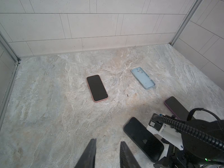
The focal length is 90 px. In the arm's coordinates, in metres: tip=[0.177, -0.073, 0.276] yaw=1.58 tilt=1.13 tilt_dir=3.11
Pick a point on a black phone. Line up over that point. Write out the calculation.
Black phone: pixel (143, 137)
Where the gripper would land: (98, 161)
Gap right in the image: about 0.167 m
Gap up in the image: about 0.067 m
Image right, in the arm's axes = (cos(yaw), sin(yaw)) = (cos(1.58), sin(1.58)) = (-0.009, 1.000)
Image up, in the arm's axes = (-sin(yaw), cos(yaw)) = (-1.000, -0.009)
Move = gap right * image right + gap up * image up = 0.167 * (-0.009, 1.000) + 0.067 * (-1.000, -0.009) = (-0.069, 0.166) m
Target = tip + move = (0.177, -0.073) + (-0.069, 0.166) = (0.108, 0.093) m
Distance to move = sqrt((-0.069)^2 + 0.166^2) = 0.180 m
Lined up to begin with (within 0.02 m)? 0.180 >= 0.02, so no
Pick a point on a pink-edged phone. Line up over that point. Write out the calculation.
Pink-edged phone: pixel (96, 88)
Where the gripper would land: (98, 161)
Gap right in the image: about -0.023 m
Gap up in the image: about 0.270 m
Image right, in the arm's axes = (cos(yaw), sin(yaw)) = (cos(1.58), sin(1.58)) = (-0.009, 1.000)
Image up, in the arm's axes = (-sin(yaw), cos(yaw)) = (-1.000, -0.009)
Move = gap right * image right + gap up * image up = -0.023 * (-0.009, 1.000) + 0.270 * (-1.000, -0.009) = (-0.270, -0.025) m
Target = tip + move = (0.177, -0.073) + (-0.270, -0.025) = (-0.093, -0.098) m
Distance to move = sqrt((-0.270)^2 + (-0.025)^2) = 0.271 m
Lined up to begin with (within 0.02 m)? 0.271 >= 0.02, so no
